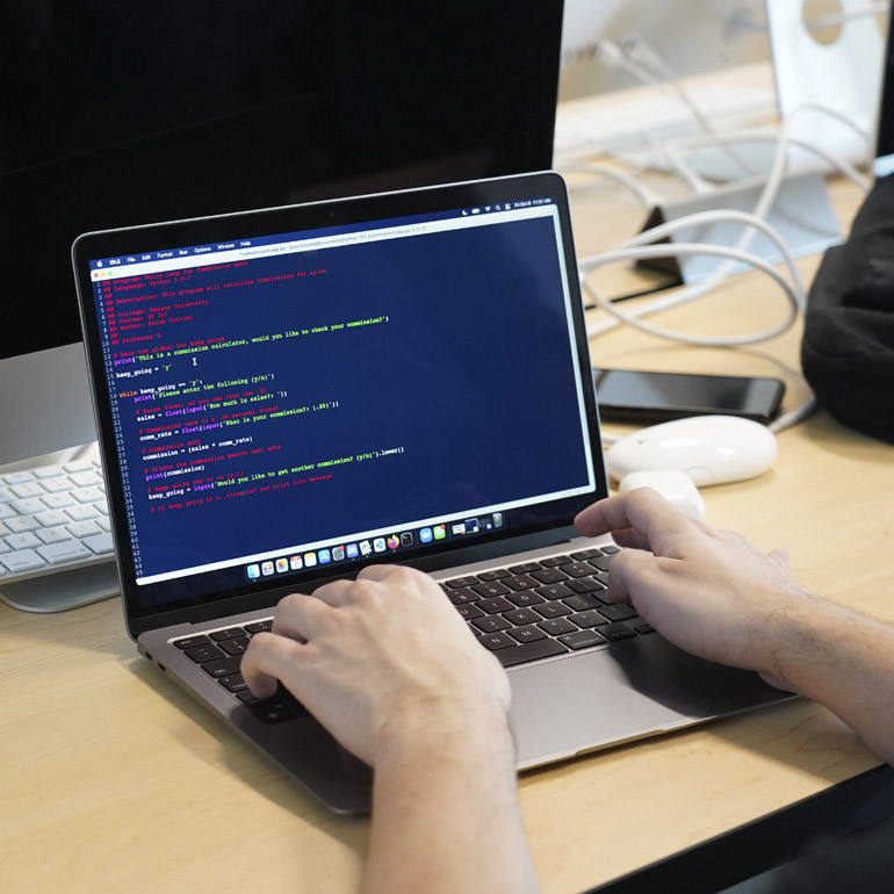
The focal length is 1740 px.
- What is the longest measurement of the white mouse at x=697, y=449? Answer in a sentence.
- Judging from the image, the white mouse at x=697, y=449 is about 10.4 centimeters long.
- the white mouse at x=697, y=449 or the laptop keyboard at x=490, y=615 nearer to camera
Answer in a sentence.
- Comparing how far the white mouse at x=697, y=449 and the laptop keyboard at x=490, y=615 are from the camera, the nearer is the laptop keyboard.
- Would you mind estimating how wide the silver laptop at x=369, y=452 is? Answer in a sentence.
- In reality, the silver laptop at x=369, y=452 is 32.2 centimeters wide.
